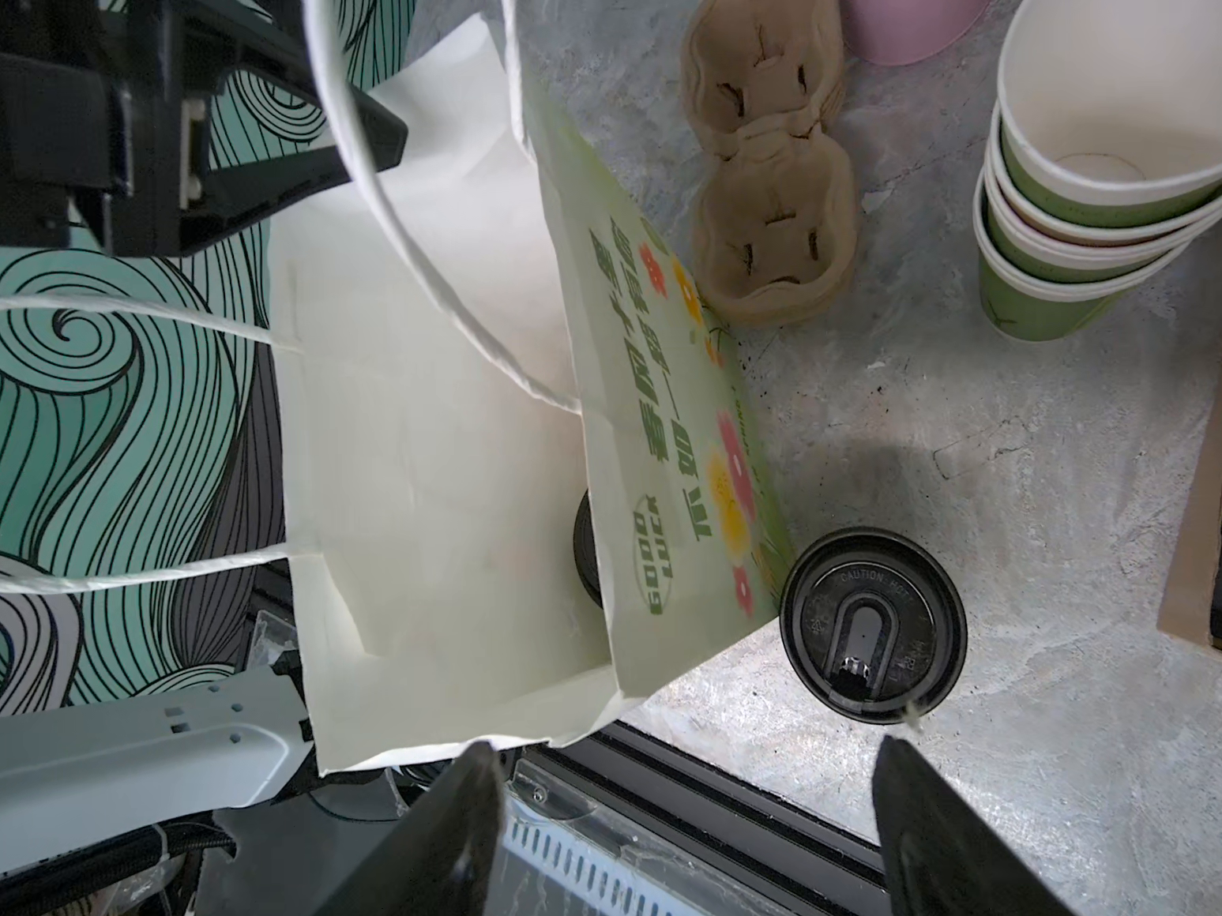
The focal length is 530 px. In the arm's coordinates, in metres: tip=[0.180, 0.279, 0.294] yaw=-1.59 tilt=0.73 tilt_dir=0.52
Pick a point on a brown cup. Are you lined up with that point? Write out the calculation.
Brown cup: at (871, 628)
Spot straight below the gripper: (837, 630)
Offset right in the image ~ 0.016 m
Offset up in the image ~ 0.001 m
Image right, in the arm's axes = (cos(yaw), sin(yaw)) = (cos(-1.59), sin(-1.59)) = (-0.019, -1.000)
Image up, in the arm's axes = (-sin(yaw), cos(yaw)) = (1.000, -0.019)
Move = offset right * image right + offset up * image up = 0.016 * (-0.019, -1.000) + 0.001 * (1.000, -0.019) = (0.001, -0.016) m
Goal = tip + move = (0.180, 0.279) + (0.001, -0.016) = (0.181, 0.263) m
Distance to move = sqrt(0.001**2 + (-0.016)**2) = 0.016 m
Lined up (within 0.02 m)? 0.016 < 0.02, so yes
